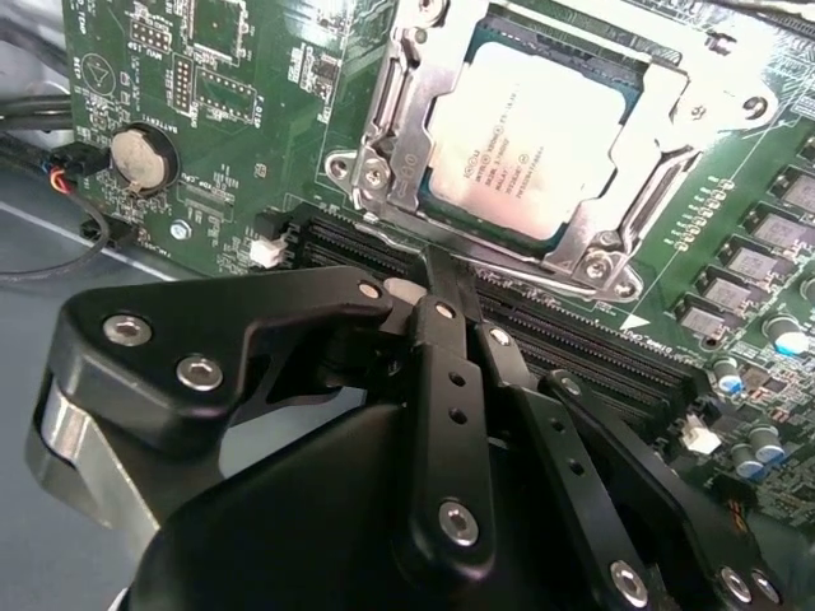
Query: will need to grip the cpu at x=535, y=135, how wide is it
A rough figure will do.
Result: Roughly 5 centimeters.
Query: For this image, determine the depth of the green board at x=229, y=77. A rough figure will do.
Result: Roughly 15 centimeters.
Query: Depth estimate for the round silver battery at x=140, y=157, please. A rough figure will do.
Result: Roughly 17 centimeters.
